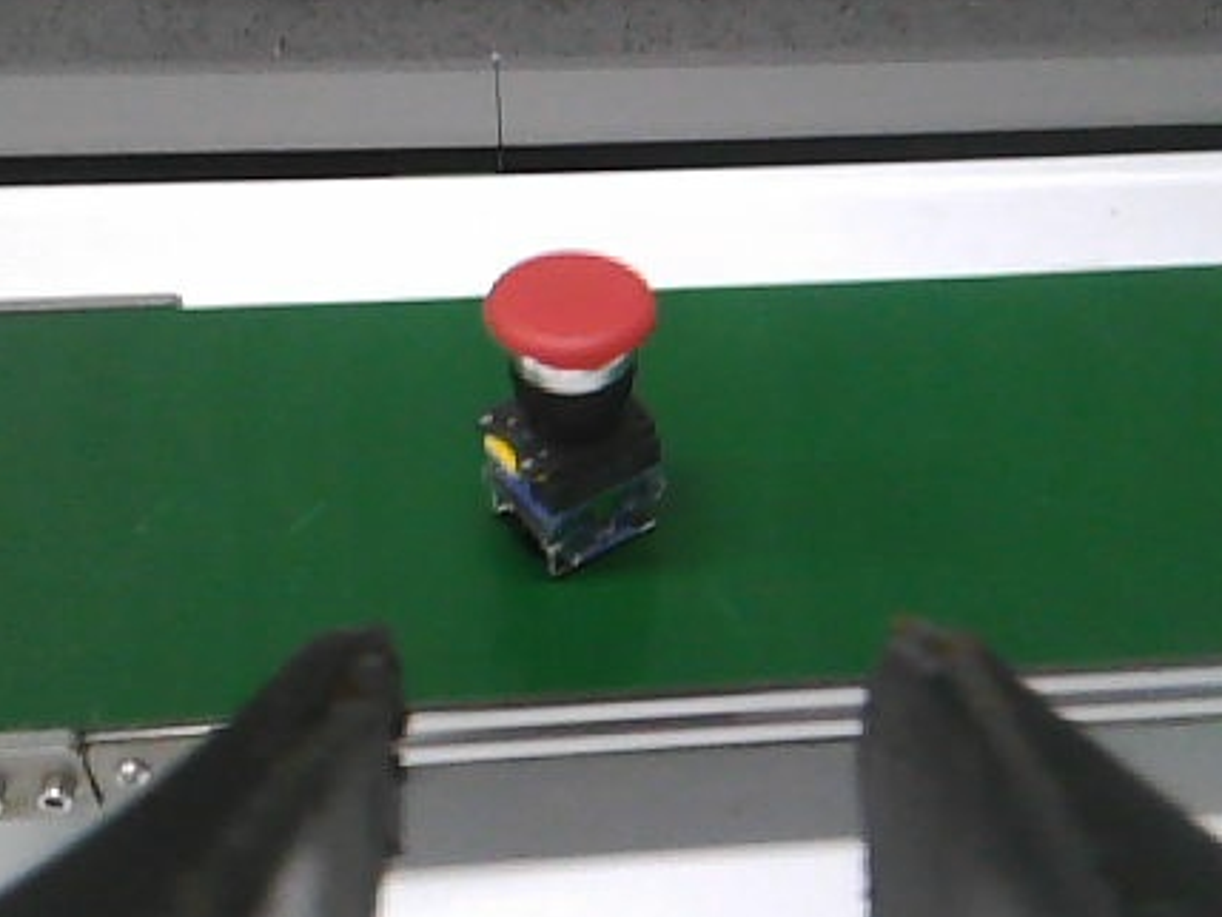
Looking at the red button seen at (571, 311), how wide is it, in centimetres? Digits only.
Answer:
3.8
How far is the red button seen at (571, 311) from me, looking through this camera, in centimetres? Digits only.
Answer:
31.2
